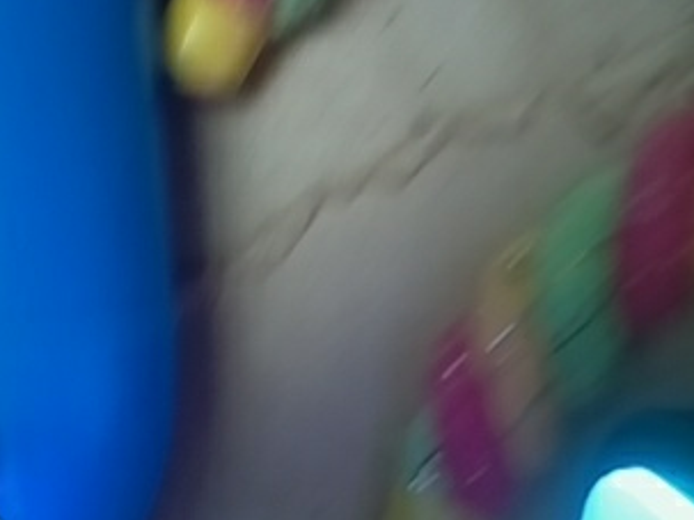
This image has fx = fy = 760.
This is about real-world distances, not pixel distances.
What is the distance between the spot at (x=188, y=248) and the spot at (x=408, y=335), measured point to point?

3.0 cm

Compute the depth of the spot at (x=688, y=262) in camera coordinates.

8.6 cm

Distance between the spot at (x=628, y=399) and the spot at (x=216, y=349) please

5.0 cm

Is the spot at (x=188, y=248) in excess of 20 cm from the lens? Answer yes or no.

No

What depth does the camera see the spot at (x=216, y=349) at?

9.6 cm

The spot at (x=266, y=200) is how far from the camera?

9.5 cm

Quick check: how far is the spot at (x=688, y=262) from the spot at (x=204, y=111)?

5.9 cm

